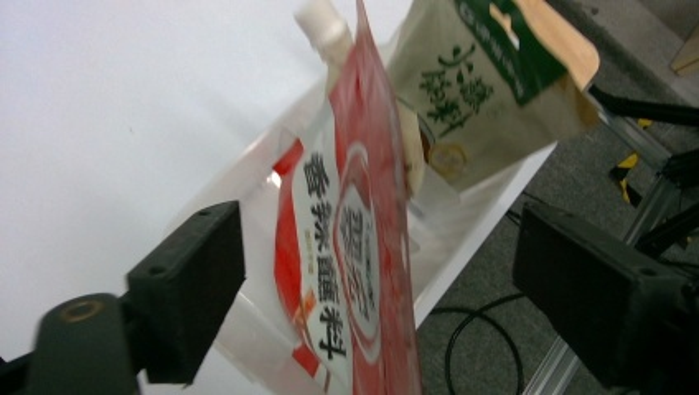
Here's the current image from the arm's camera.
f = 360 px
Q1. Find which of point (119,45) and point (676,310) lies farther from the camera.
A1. Depth comparison of point (119,45) and point (676,310): the farther is point (119,45).

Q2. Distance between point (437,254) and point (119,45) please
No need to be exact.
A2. Measured in 3D, the distance from point (437,254) to point (119,45) is 308 mm.

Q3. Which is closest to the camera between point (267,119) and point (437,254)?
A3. Of point (437,254) and point (267,119), the one nearer the lens is point (437,254).

